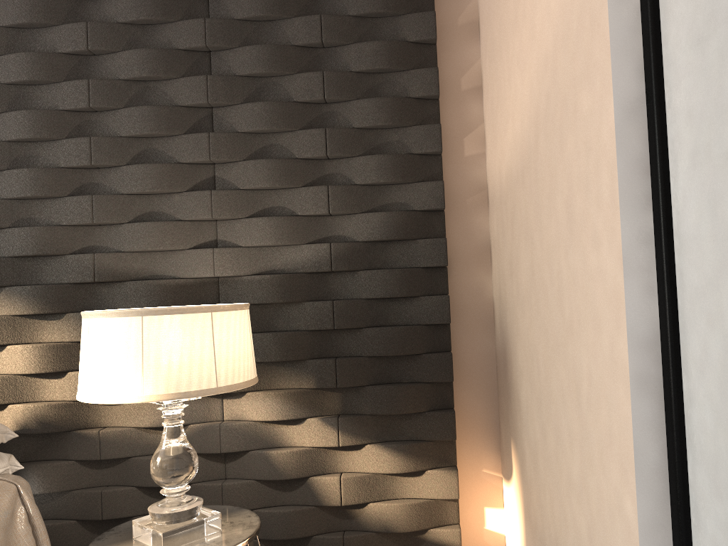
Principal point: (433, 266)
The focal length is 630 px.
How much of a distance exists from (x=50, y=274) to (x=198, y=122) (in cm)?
73

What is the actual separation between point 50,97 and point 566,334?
201 centimetres

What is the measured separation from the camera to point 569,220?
1042 millimetres

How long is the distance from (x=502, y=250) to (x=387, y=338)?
1.71 feet

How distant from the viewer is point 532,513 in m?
1.58

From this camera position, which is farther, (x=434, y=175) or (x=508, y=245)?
(x=434, y=175)

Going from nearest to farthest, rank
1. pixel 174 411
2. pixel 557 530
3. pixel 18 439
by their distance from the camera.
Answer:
1. pixel 557 530
2. pixel 174 411
3. pixel 18 439

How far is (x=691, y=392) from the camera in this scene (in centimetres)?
72

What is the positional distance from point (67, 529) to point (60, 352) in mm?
592

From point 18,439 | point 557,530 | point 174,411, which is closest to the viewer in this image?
point 557,530

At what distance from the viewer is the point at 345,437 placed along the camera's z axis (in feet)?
6.99

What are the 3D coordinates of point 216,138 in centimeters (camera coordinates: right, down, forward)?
(-74, -44, 215)

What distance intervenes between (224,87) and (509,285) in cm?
121

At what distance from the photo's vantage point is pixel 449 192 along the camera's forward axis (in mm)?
2260

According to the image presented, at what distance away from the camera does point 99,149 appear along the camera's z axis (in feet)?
7.01

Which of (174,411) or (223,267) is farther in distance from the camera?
(223,267)

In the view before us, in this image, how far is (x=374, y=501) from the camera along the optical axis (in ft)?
7.03

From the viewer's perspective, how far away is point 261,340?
2132 mm

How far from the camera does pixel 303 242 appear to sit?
2.17 metres

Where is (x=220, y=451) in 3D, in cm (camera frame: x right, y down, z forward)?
(-72, 62, 211)

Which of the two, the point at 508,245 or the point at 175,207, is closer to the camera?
the point at 508,245

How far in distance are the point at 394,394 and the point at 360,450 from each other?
23 cm

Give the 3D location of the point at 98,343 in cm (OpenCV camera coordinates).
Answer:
(-83, 19, 155)
